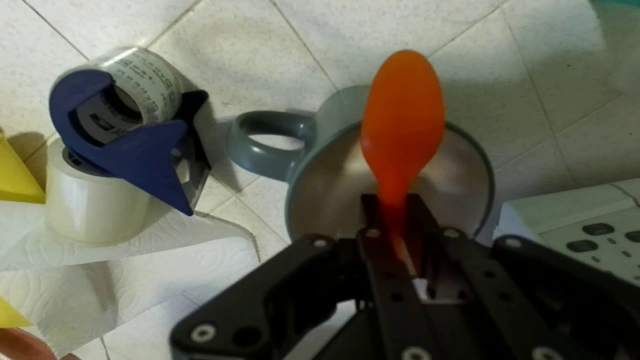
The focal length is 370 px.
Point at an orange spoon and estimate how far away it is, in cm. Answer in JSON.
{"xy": [403, 121], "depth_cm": 14.7}
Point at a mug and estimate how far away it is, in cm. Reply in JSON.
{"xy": [330, 133], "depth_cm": 16.0}
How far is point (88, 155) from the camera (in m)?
0.193
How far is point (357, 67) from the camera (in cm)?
23.4
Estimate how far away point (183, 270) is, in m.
0.309
